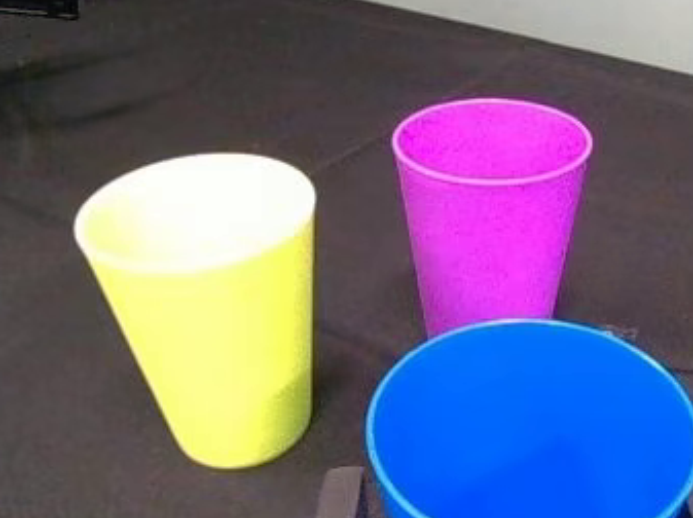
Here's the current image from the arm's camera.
**How far should the jaws open to grab the yellow-green cup near 196,243? In mm, please. A rough figure will do.**
52

**Sanity check: how long is the yellow-green cup near 196,243 really? In mm, please. A rough figure will do.**
93

**Which has the larger depth value, the yellow-green cup near 196,243 or the blue cup near 533,445?**
yellow-green cup

